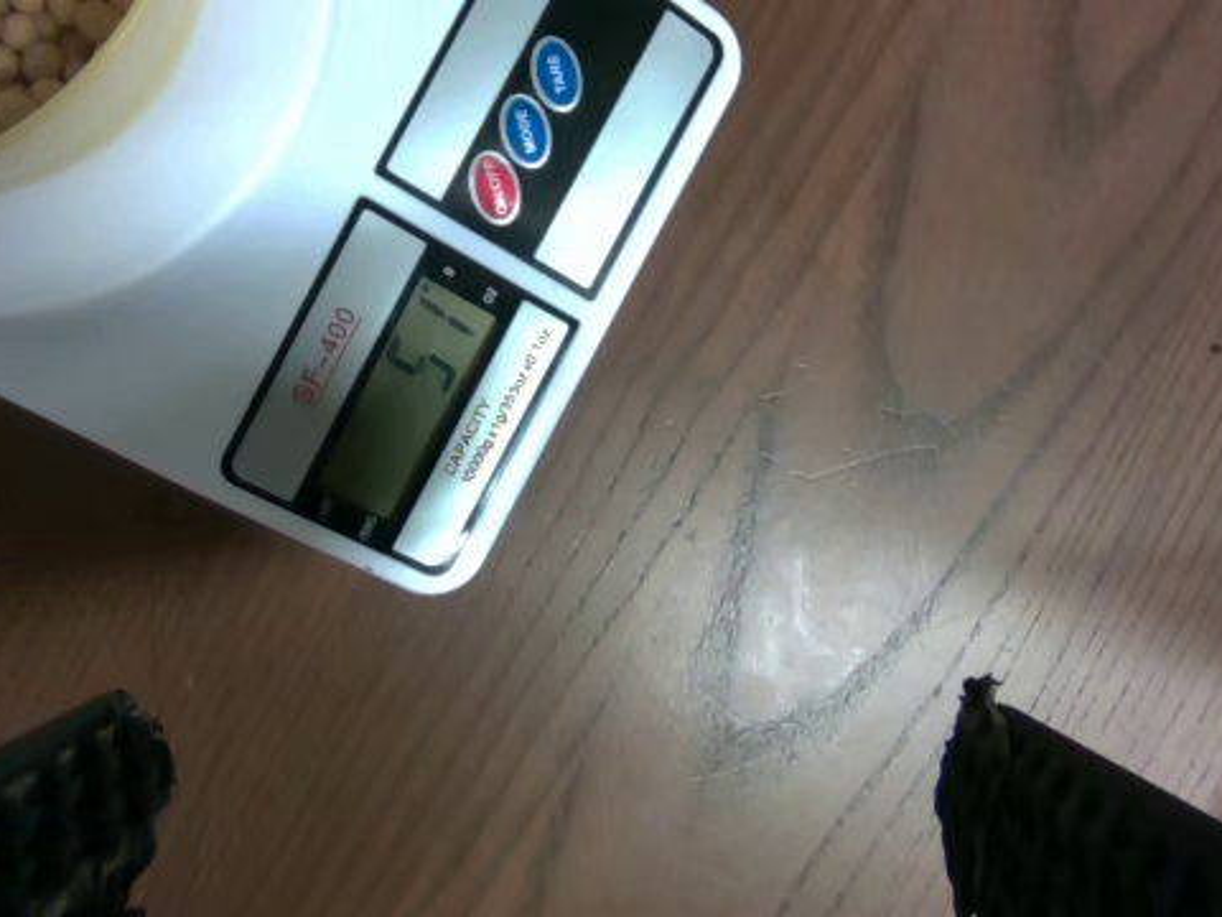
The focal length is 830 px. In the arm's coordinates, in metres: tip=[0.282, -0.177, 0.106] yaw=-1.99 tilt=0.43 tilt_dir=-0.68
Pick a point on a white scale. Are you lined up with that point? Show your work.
White scale: pixel (207, 248)
Going straight down, the gripper lands at: (502, 572)
Error right in the picture ≈ -0.063 m
Error up in the picture ≈ 0.074 m
Picture right, in the arm's axes = (cos(yaw), sin(yaw)) = (cos(-1.99), sin(-1.99)) = (-0.407, -0.913)
Picture up, in the arm's axes = (-sin(yaw), cos(yaw)) = (0.913, -0.407)
Move = error right * picture right + error up * picture up = -0.063 * (-0.407, -0.913) + 0.074 * (0.913, -0.407) = (0.093, 0.027) m
Goal = tip + move = (0.282, -0.177) + (0.093, 0.027) = (0.375, -0.150) m
Distance to move = sqrt(0.093^2 + 0.027^2) = 0.097 m
Lined up (within 0.02 m)? 0.097 >= 0.02, so no
